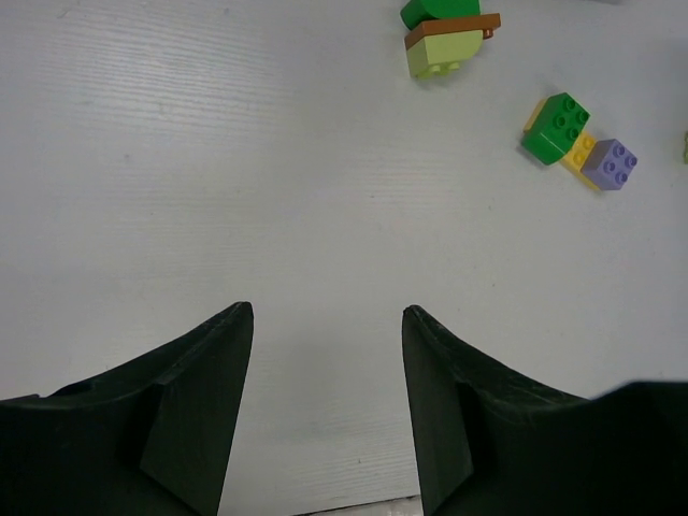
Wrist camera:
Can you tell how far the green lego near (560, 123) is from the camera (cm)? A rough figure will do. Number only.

33

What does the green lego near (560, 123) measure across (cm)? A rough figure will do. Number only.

4

